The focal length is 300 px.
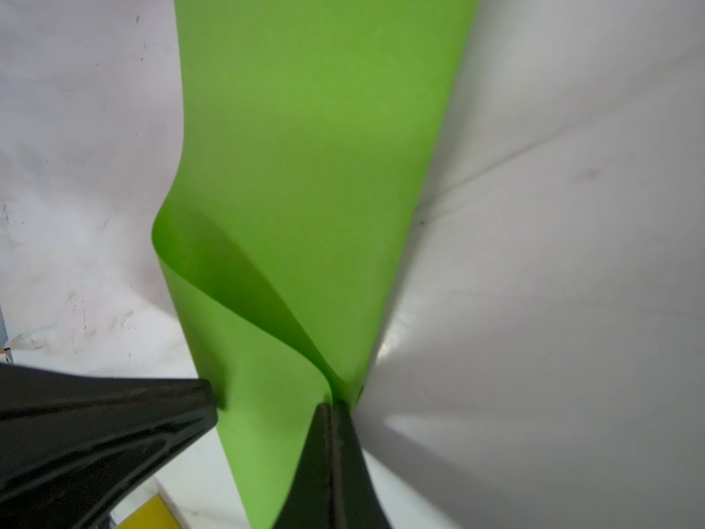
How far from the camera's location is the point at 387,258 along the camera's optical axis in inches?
2.98

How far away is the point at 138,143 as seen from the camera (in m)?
0.12

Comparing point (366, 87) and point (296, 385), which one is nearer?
point (366, 87)

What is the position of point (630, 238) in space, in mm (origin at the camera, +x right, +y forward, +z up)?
(47, 54, 4)

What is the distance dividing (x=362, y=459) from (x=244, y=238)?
0.07 m

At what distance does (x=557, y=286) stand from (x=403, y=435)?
56mm

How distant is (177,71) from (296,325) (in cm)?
9.6

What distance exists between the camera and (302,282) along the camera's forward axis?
0.09m

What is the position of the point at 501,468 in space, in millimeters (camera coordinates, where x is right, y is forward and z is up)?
(35, 76, -45)

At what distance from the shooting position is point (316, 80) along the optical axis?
0.225 feet

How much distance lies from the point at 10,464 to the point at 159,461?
0.124 feet

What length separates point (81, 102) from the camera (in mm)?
148

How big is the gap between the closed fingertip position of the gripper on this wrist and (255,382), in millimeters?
31

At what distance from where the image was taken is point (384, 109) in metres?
0.06

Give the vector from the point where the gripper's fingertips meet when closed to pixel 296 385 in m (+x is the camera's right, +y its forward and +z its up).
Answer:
(-0.011, 0.004, 0.008)

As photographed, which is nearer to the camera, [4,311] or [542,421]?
[542,421]

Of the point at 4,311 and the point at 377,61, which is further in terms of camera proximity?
the point at 4,311

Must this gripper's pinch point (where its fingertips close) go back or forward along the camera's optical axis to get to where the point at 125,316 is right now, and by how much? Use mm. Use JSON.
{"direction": "forward", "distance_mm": 75}

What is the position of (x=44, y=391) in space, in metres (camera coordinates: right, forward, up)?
(-0.081, 0.073, -0.031)

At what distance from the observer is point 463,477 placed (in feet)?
0.27

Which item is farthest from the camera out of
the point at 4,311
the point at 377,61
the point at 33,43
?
the point at 4,311

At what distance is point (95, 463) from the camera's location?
0.09 m

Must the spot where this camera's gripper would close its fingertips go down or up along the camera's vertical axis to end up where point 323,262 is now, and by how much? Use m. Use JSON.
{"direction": "up", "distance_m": 0.047}

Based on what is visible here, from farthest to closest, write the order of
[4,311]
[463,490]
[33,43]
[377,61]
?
[4,311]
[33,43]
[463,490]
[377,61]

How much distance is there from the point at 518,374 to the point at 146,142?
0.15m

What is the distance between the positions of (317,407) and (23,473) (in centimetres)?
7.1

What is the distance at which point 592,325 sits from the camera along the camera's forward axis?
0.06 meters
